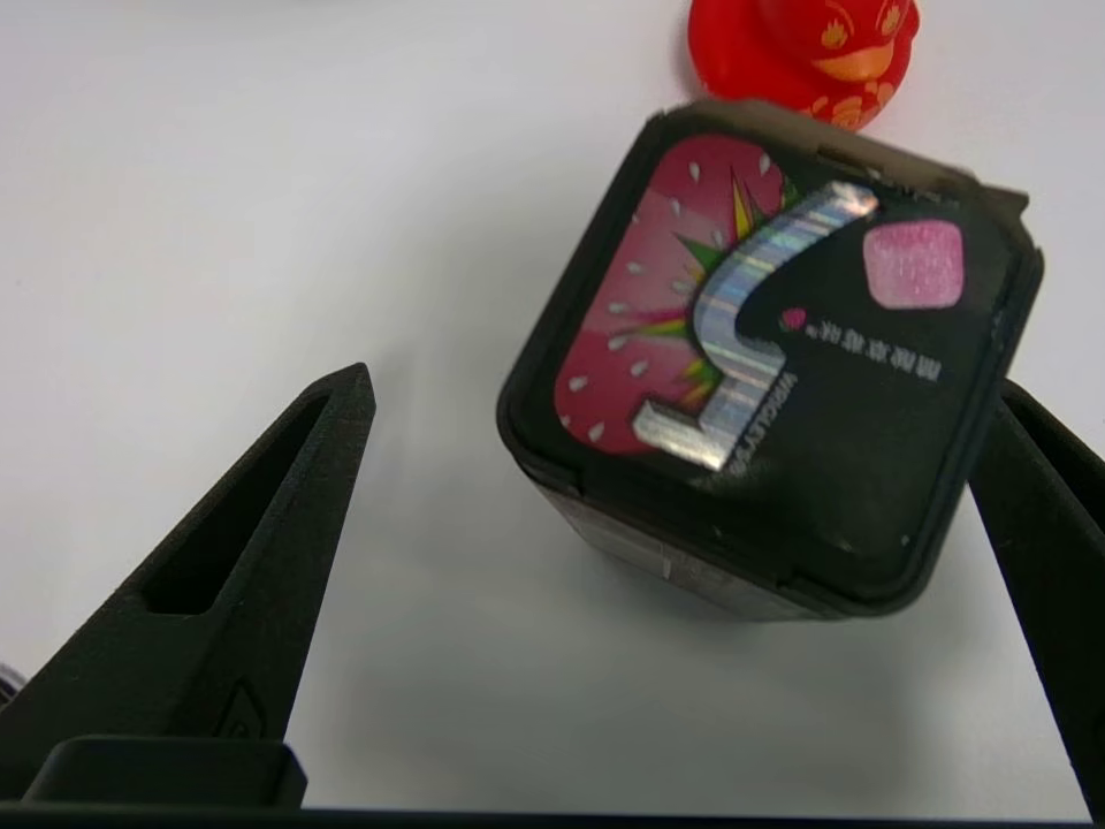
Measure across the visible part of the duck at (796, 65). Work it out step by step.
Physical span: about 4.3 cm
Edge pixels: (692, 65), (908, 65)
Span in pixels = 908 - 692 = 216 px
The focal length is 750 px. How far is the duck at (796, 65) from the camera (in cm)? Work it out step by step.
Distance from the camera = focal length * physical span / span in pixels = 750 * 4.3 / 216 = 14.9 cm
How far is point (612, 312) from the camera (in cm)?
7.2
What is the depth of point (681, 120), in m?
0.08
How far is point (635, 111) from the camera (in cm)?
17.4
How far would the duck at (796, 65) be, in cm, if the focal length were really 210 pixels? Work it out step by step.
Distance from the camera = focal length * physical span / span in pixels = 210 * 4.3 / 216 = 4.2 cm
